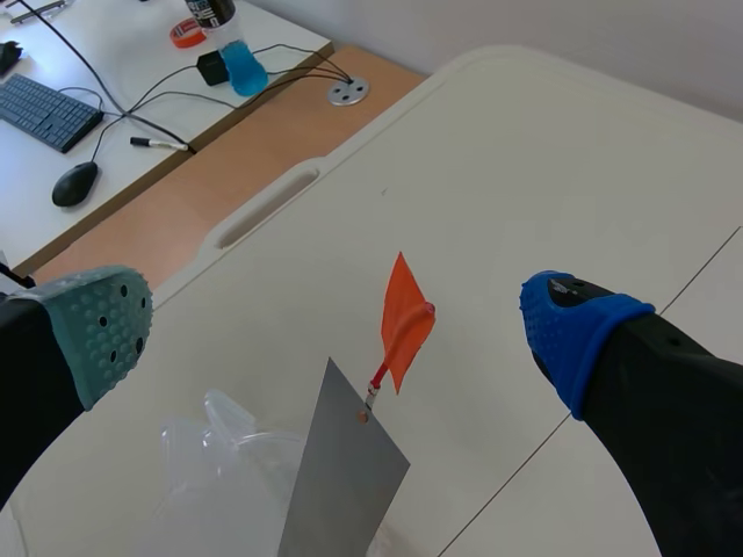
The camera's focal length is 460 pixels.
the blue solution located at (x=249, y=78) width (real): 5.9 cm
